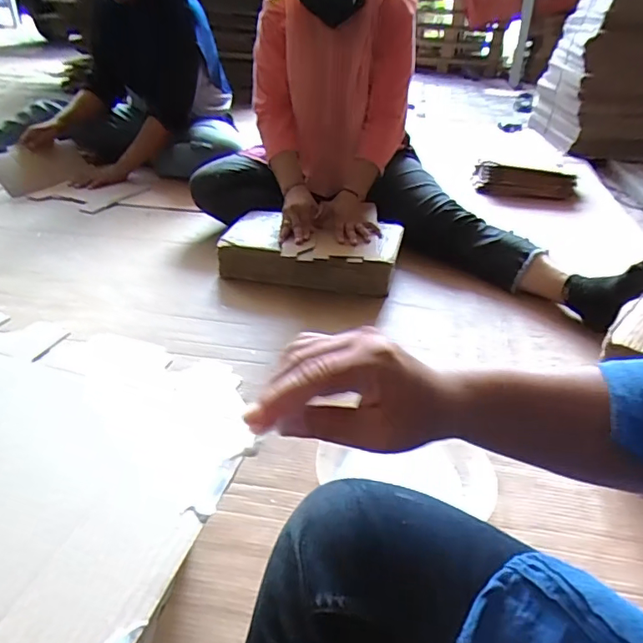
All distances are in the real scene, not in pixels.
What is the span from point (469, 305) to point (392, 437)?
85.6 centimetres

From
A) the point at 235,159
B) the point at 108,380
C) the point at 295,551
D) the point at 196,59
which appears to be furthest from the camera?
the point at 196,59

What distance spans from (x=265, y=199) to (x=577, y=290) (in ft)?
2.55

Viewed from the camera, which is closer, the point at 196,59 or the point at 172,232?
the point at 172,232

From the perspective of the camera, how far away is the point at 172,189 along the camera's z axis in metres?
1.69

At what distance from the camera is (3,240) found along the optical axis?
1.34 metres

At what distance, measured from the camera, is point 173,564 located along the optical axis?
0.30 metres

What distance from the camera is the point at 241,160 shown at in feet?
4.38

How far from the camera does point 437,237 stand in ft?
4.06

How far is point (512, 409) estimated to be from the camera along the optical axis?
341 millimetres

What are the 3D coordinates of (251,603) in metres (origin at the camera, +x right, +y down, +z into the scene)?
(-0.073, 0.294, 0.537)

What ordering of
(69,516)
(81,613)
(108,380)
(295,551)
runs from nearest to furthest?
(81,613) → (69,516) → (295,551) → (108,380)

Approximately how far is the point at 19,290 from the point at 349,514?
105.9 centimetres

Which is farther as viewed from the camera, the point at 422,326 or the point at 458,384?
the point at 422,326

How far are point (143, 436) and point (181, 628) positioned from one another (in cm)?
25.3

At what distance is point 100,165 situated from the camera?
187.2 centimetres

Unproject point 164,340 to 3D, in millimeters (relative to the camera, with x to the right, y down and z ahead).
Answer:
(-293, 35, 964)

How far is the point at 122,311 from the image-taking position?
3.450 feet

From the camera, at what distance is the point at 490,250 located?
1.19 m

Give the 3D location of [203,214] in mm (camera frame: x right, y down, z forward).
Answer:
(-334, -303, 1456)

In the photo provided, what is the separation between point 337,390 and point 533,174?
1.75 m

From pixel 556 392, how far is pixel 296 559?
21.7 cm

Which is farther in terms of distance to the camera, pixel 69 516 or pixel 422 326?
pixel 422 326
